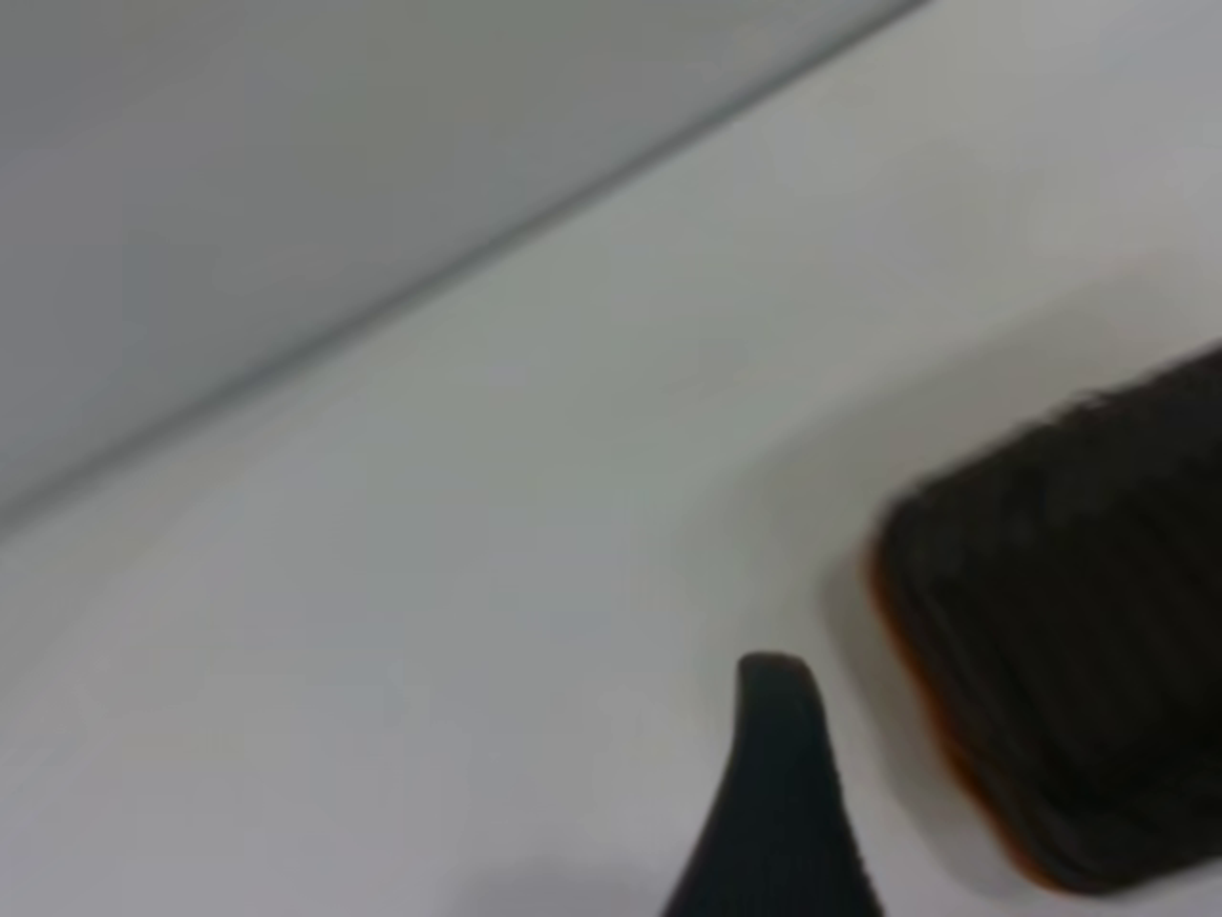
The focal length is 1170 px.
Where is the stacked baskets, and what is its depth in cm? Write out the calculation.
Location: (1070, 648)
Opposite edges: (1047, 419), (1047, 875)
Size in pixels = 875 - 419 = 456 px
True size ≈ 21.3 cm
Depth = focal length · true size / size in pixels = 1170 · 21.3 / 456 = 54.7 cm
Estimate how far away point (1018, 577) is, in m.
0.551
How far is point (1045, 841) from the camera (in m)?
0.493
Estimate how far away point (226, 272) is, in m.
0.633
